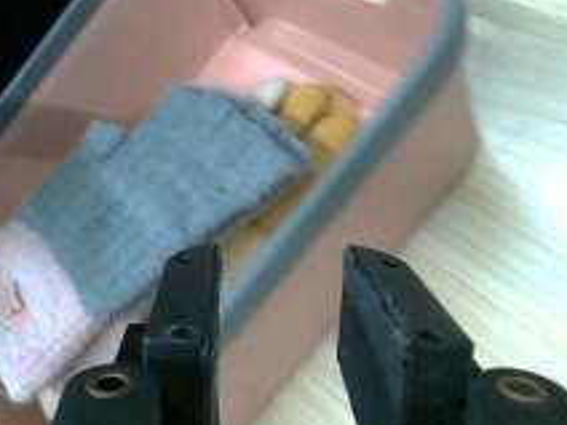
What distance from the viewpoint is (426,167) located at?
22.8cm

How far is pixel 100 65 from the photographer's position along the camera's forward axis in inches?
12.35

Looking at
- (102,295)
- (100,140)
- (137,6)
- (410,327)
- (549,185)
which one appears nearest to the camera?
(410,327)

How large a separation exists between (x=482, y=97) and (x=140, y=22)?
7.05 inches

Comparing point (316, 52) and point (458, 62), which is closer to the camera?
point (458, 62)

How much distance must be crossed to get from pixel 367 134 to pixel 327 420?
0.419 ft

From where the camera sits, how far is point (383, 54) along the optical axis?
28.5cm

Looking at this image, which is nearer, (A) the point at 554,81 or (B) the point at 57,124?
(A) the point at 554,81

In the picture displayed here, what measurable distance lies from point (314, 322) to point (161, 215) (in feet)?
0.249

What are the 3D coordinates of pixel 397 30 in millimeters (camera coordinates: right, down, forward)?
(47, -76, 257)

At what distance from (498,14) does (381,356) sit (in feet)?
0.816

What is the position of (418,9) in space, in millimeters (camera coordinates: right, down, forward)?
(50, -76, 229)

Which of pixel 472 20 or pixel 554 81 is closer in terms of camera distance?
pixel 554 81

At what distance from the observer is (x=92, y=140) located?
0.277 m

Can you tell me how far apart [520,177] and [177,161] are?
142 mm

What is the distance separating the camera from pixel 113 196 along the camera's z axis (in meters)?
0.246

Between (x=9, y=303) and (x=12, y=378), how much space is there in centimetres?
3.3

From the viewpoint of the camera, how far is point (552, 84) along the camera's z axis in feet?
0.857

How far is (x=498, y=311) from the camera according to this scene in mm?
233

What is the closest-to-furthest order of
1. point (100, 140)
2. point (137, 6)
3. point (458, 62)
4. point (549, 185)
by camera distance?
point (458, 62), point (549, 185), point (100, 140), point (137, 6)

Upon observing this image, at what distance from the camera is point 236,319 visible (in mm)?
184

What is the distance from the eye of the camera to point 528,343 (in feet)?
0.733

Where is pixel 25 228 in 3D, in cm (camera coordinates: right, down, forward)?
(-11.7, 0.7, 25.3)
